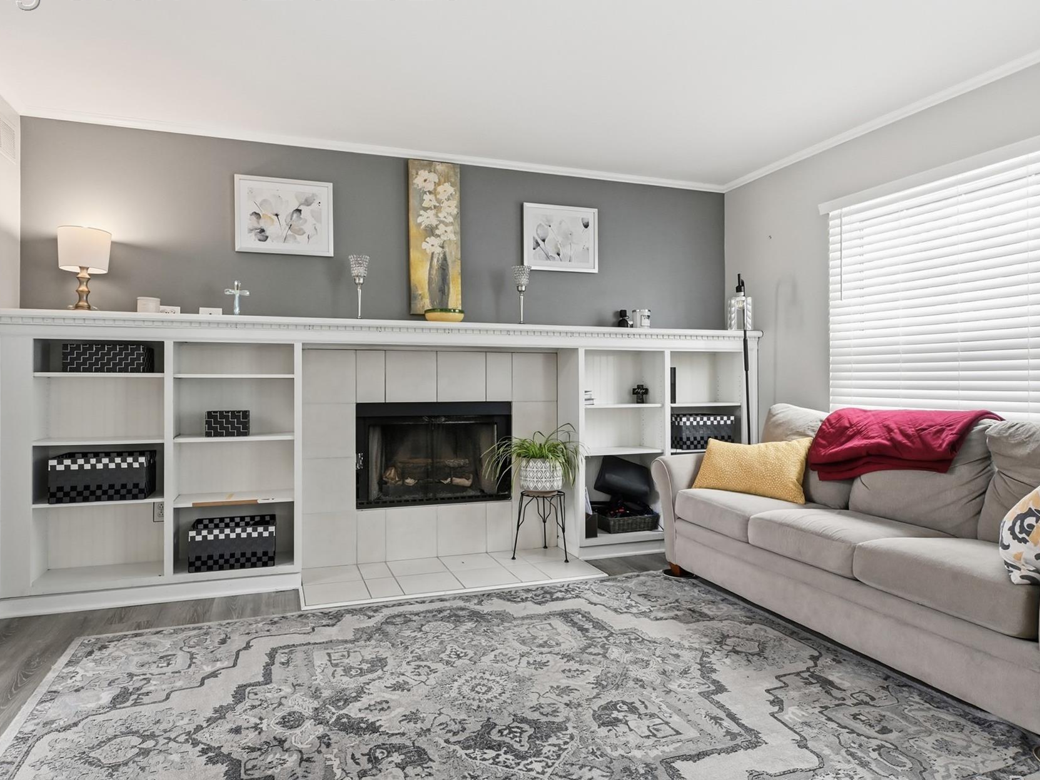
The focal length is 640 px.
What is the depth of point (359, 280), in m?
3.461
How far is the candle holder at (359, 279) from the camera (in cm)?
351.6
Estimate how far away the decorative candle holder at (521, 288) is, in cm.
380.9
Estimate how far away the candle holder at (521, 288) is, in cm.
380.9
